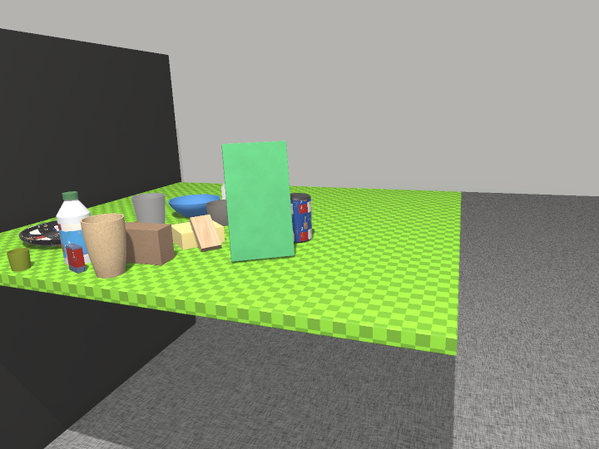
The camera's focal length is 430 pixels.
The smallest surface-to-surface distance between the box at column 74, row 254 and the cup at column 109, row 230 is 1 inch.
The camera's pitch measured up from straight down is 75°.
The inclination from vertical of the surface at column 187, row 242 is 0°.
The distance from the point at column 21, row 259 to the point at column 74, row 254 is 5 inches.
